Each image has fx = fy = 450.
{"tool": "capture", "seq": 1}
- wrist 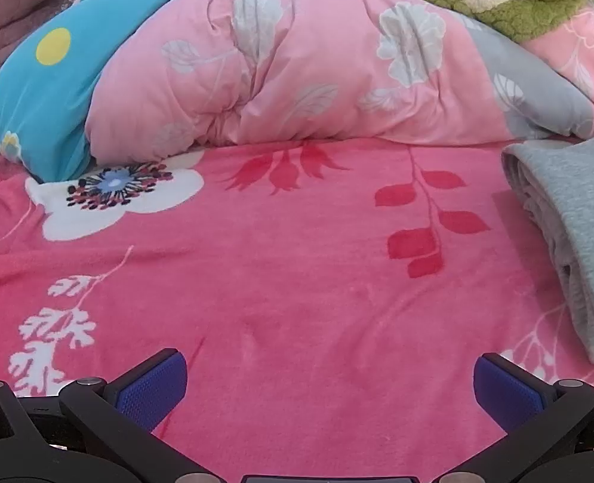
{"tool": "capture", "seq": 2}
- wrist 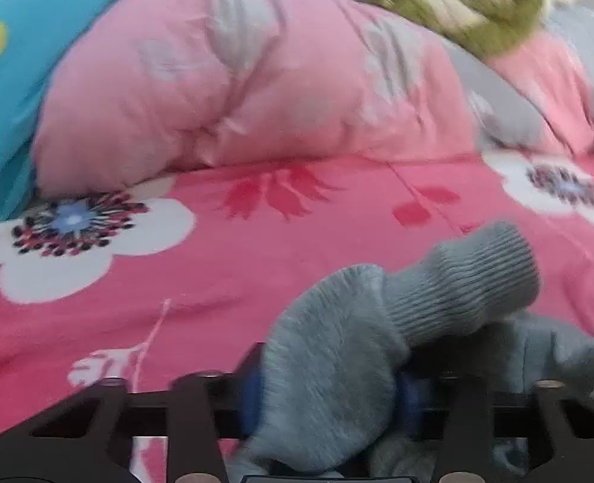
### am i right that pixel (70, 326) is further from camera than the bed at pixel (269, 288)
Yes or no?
no

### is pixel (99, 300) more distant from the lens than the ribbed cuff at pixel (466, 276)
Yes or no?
yes

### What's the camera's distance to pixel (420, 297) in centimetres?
approx. 11.6 centimetres

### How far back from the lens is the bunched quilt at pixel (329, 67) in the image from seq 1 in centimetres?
approx. 48.1 centimetres

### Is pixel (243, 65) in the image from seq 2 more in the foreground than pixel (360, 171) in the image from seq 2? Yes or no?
yes

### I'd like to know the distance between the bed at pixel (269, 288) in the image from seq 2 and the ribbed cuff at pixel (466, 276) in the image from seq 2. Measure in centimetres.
approx. 21.8 centimetres

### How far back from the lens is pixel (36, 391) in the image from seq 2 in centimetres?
approx. 21.2 centimetres

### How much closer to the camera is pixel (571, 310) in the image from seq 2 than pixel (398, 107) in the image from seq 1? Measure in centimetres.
20.8 centimetres

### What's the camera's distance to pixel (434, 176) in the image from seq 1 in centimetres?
approx. 48.3 centimetres

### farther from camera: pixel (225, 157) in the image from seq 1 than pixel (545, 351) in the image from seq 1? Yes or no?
yes

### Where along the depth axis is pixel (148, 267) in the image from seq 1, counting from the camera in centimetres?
approx. 36.4 centimetres

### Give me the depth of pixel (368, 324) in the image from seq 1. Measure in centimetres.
approx. 29.4 centimetres

